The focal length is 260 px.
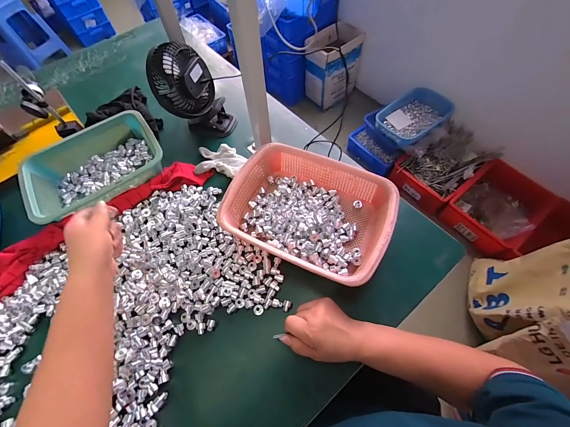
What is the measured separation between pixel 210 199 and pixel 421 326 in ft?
3.685

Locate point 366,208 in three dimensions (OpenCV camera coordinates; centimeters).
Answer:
(16.6, -1.0, 52.9)

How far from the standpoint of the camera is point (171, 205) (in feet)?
1.799

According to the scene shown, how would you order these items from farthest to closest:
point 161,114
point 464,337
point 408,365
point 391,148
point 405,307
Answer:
point 391,148 > point 464,337 > point 161,114 > point 405,307 > point 408,365

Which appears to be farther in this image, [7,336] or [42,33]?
[42,33]

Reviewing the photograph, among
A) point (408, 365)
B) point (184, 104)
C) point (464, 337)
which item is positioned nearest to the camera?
point (408, 365)

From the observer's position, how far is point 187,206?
21.35 inches

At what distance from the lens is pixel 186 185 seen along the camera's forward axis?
0.578 m

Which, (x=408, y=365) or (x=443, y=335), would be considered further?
(x=443, y=335)

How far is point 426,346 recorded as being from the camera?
1.259 ft

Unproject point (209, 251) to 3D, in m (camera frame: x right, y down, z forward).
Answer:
(-0.147, 0.074, 0.502)

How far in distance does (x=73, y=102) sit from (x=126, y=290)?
0.612 m

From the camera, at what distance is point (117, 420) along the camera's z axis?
1.247 feet

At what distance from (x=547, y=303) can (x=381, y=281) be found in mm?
794

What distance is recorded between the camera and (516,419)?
279 millimetres

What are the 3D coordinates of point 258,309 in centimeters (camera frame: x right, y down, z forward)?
(-4.5, 16.5, 44.7)

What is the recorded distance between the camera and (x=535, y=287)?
0.861 metres

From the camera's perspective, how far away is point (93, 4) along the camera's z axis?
1924mm

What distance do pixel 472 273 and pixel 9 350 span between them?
55.41 inches

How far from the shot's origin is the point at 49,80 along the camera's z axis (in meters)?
0.785

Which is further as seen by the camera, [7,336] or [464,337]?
[464,337]

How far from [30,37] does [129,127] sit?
7.045 feet

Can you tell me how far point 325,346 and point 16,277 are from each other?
0.571m
